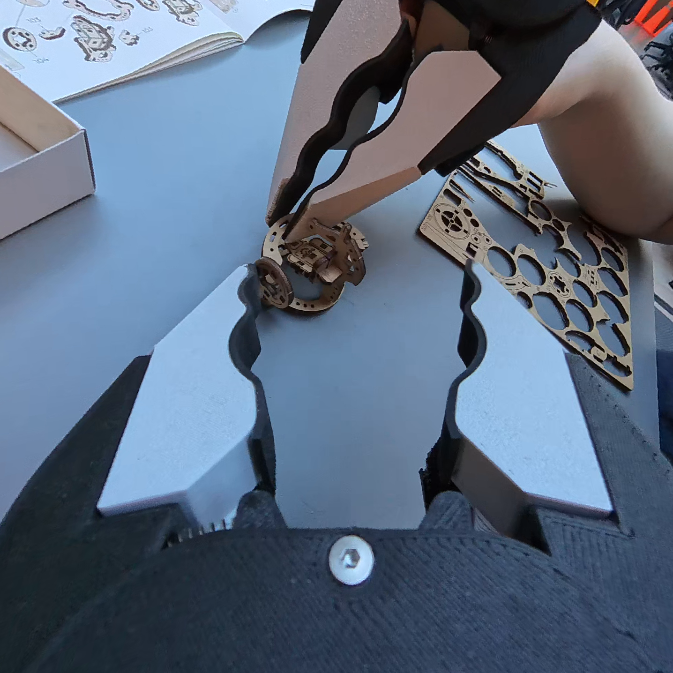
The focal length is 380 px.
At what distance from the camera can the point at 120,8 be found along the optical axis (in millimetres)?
197

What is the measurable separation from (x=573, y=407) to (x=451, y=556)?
0.042m

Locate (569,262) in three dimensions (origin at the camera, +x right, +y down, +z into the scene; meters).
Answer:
(0.188, -0.060, 0.287)

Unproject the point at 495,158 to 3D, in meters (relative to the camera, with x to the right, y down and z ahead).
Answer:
(0.141, -0.159, 0.309)

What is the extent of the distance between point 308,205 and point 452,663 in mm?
137

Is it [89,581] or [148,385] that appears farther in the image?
[148,385]

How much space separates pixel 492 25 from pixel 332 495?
178 millimetres

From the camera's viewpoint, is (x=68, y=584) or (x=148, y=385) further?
(x=148, y=385)

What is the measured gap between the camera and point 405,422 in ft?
0.573

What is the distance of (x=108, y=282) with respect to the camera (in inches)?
5.90

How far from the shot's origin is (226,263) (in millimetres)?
172

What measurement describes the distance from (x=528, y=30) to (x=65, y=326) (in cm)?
18.7

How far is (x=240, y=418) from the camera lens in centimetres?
7.8

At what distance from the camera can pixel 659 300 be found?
6.059 ft

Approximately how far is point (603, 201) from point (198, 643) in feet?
1.243

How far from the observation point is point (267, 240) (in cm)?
15.6

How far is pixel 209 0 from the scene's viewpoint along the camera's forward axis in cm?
23.5

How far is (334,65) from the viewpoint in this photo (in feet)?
0.431

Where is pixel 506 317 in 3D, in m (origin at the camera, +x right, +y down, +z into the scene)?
(0.046, -0.005, 0.098)
